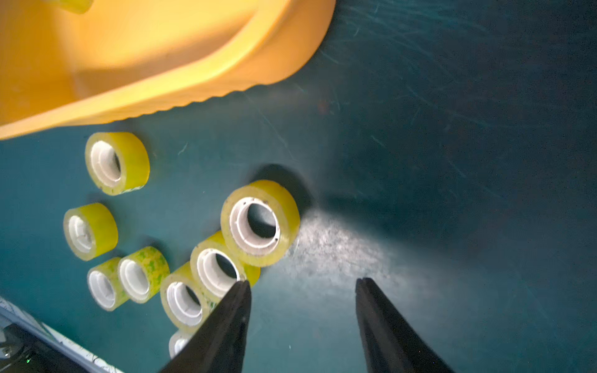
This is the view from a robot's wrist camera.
Query: Is the robot's tool lined up with the tape roll at x=260, y=222, allowing 0.04 meters of error?
Result: Yes
Query: How far in front of the end effector tip, along its axis, is the tape roll at x=260, y=222, in metres? No need to be exact.
Result: 0.06 meters or so.
